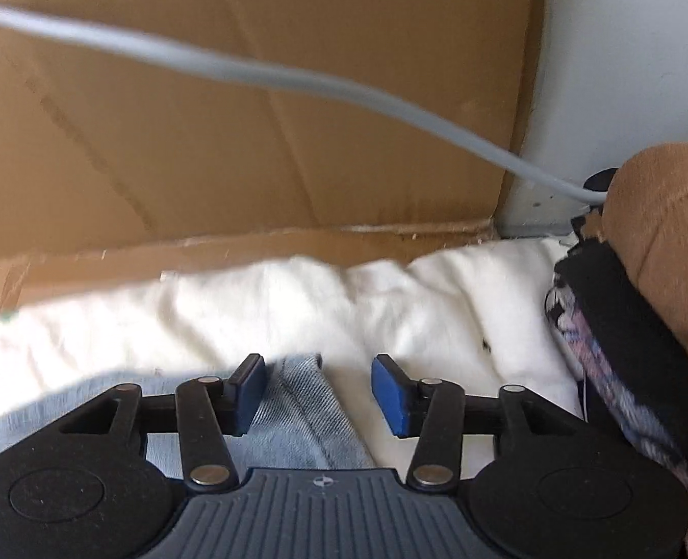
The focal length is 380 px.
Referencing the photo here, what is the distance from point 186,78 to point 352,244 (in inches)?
4.86

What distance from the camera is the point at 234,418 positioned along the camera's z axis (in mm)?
95

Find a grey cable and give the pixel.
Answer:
[227, 67]

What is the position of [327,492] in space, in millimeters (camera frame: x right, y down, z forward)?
(-2, 33, 54)

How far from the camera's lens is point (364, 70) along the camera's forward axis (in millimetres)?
130

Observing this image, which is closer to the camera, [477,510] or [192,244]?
[477,510]

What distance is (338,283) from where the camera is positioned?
18.7 centimetres

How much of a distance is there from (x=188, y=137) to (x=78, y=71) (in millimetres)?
65

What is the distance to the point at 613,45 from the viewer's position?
0.111 metres

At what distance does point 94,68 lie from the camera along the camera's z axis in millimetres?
120

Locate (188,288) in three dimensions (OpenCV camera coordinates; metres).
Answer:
(-0.088, 0.005, 0.206)

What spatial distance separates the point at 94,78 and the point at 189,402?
0.145 meters

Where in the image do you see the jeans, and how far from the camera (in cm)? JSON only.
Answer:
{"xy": [304, 409], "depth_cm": 13.5}

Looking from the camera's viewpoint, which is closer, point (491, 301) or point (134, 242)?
point (491, 301)

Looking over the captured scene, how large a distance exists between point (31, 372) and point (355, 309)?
0.220 m

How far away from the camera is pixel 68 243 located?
0.795 ft

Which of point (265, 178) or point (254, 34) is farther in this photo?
point (265, 178)

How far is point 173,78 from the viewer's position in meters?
0.130

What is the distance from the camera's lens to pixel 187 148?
0.539ft
